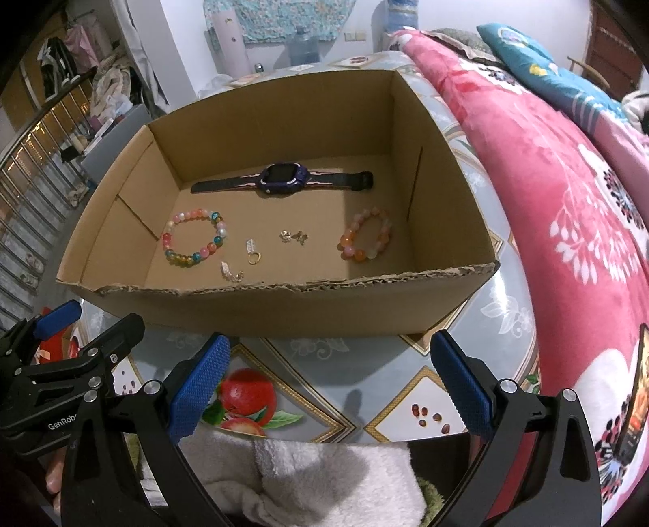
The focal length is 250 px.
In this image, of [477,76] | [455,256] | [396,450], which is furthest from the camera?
[477,76]

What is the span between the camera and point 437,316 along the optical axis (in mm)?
134

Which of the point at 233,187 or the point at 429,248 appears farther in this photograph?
the point at 233,187

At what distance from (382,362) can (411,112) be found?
196 millimetres

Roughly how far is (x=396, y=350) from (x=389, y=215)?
0.127 meters

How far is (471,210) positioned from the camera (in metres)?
0.099

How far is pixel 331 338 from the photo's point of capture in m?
0.186

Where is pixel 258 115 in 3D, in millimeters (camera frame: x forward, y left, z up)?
(232, 82, 168)

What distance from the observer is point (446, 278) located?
3.30 inches

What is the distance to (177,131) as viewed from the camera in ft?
0.758

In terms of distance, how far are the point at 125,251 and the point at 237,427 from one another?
0.213 meters

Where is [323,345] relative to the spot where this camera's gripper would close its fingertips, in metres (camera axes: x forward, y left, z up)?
(0.056, 0.008, -0.024)

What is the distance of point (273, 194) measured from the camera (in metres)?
0.266

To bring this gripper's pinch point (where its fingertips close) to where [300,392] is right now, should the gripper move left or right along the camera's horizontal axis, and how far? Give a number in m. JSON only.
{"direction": "left", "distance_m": 0.025}

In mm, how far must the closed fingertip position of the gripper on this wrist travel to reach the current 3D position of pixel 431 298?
55

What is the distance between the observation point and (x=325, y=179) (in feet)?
0.856

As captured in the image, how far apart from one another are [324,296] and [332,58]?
2.304m

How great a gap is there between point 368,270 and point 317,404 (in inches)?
4.61

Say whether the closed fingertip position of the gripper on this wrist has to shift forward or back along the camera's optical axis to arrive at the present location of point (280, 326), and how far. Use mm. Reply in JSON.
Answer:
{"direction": "forward", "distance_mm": 21}

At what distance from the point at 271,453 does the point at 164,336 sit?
0.150 metres

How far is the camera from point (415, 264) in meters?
0.208

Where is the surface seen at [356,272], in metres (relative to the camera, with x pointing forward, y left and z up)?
(0.211, -0.021, -0.005)

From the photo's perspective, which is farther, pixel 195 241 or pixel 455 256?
pixel 195 241

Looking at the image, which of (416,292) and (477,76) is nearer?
(416,292)

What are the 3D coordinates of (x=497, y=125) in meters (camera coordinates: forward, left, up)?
(0.262, -0.242, 0.206)

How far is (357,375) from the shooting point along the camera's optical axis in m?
0.172

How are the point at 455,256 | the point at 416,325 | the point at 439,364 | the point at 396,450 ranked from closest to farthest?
the point at 439,364
the point at 455,256
the point at 416,325
the point at 396,450
